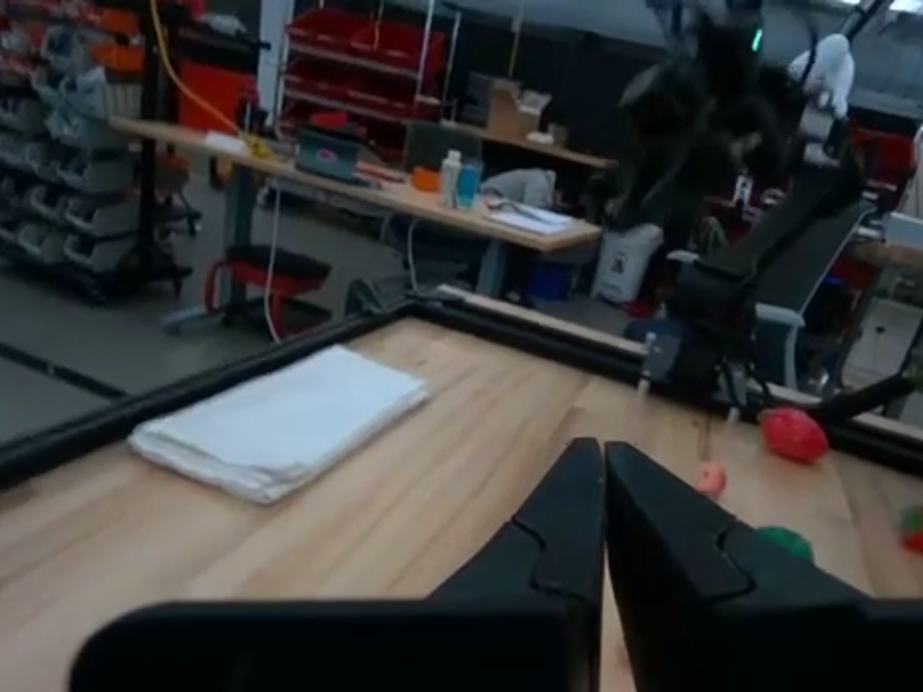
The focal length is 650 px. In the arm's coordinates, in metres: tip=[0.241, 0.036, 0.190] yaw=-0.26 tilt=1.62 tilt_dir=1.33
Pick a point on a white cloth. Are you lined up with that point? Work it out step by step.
White cloth: at (253, 440)
Going straight down, the gripper lands: below the image
Error right in the image ≈ -0.177 m
Error up in the image ≈ 0.321 m
Image right, in the arm's axes = (cos(yaw), sin(yaw)) = (cos(-0.26), sin(-0.26)) = (0.966, -0.257)
Image up, in the arm's axes = (-sin(yaw), cos(yaw)) = (0.257, 0.966)
Move = error right × image right + error up × image up = -0.177 × (0.966, -0.257) + 0.321 × (0.257, 0.966) = (-0.088, 0.356) m
Target = tip + move = (0.241, 0.036) + (-0.088, 0.356) = (0.153, 0.392) m
Length of the move = √((-0.088)² + 0.356²) = 0.367 m
Lined up (within 0.02 m)? 0.367 ≥ 0.02, so no
